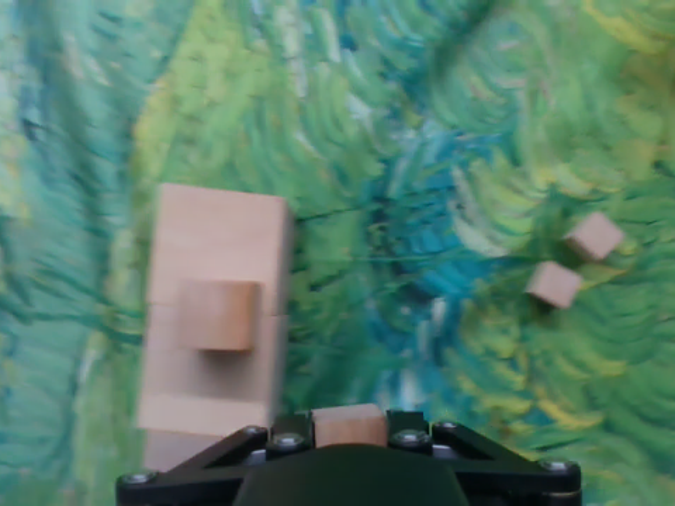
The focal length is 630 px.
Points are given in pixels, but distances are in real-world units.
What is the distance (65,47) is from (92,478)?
24.8 cm

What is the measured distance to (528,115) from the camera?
370mm

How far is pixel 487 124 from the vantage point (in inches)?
14.63

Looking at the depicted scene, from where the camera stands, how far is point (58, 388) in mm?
367

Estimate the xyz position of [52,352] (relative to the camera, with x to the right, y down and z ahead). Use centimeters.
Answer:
(-16.1, 5.6, 36.8)

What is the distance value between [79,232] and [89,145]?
51 millimetres

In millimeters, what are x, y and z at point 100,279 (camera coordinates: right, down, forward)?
(-135, 15, 368)

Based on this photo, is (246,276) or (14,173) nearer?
(246,276)

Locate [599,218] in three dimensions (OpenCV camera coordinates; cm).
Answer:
(14.6, -1.9, 34.8)

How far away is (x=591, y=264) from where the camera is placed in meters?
0.364

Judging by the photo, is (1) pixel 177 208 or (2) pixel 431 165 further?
(2) pixel 431 165

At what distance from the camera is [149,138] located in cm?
37.4

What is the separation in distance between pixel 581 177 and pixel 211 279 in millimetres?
219

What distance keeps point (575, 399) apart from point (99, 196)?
297 mm

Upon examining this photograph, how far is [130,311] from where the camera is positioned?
366 millimetres

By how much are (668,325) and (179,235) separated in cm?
27.7

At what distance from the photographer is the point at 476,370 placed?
0.361 metres

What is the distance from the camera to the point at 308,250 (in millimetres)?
369

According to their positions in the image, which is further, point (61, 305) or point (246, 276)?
point (61, 305)

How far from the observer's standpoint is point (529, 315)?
1.191 feet

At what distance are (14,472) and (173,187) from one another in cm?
19.1
